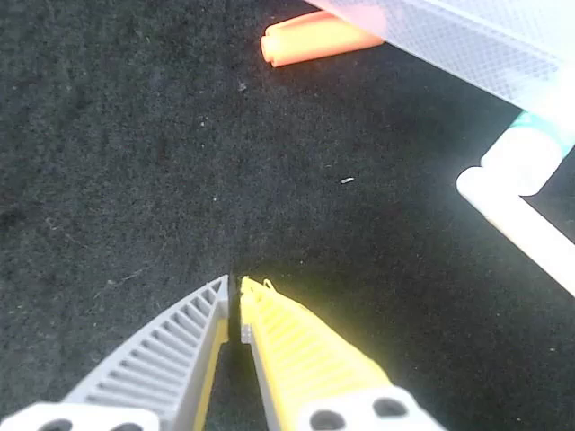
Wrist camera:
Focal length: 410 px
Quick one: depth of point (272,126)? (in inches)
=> 5.6 inches.
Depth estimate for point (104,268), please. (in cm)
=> 13.7 centimetres.
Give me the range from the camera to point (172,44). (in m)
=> 0.144 metres.
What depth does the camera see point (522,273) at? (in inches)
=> 5.5 inches.
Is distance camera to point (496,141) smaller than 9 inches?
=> Yes.
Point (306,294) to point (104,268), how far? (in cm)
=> 6.9 centimetres.
